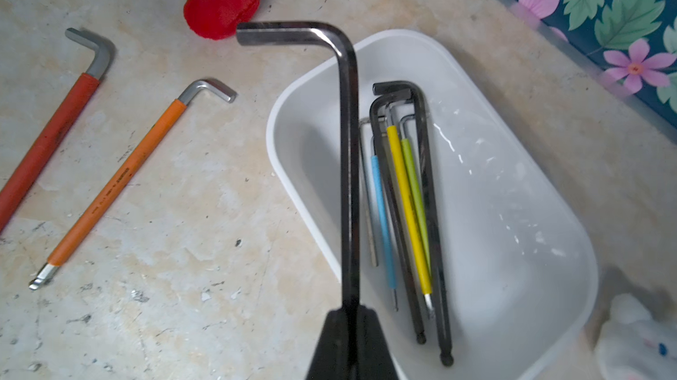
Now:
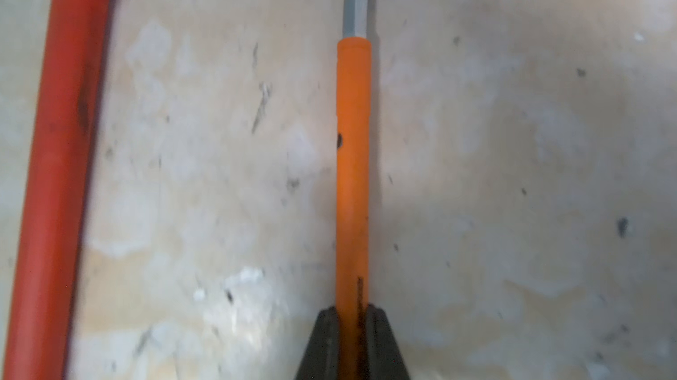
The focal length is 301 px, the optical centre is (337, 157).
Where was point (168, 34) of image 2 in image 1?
[104, 117]
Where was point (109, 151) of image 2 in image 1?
[62, 150]
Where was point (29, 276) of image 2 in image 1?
[11, 184]
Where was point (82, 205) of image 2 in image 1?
[42, 166]
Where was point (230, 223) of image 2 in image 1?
[93, 192]
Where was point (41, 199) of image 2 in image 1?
[29, 159]
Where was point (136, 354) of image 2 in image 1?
[34, 230]
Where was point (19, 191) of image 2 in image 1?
[22, 154]
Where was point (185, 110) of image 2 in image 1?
[97, 145]
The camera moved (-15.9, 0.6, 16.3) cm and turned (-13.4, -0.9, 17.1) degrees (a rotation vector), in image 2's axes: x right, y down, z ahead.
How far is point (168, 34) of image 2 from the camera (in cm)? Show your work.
Same point in image 1: (104, 117)
Lens distortion: small, but non-square pixels can throw off triangulation
Depth ≈ 10.1 cm
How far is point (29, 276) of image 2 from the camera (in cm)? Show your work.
Same point in image 1: (11, 184)
Lens distortion: small, but non-square pixels can throw off triangulation
Depth ≈ 9.0 cm
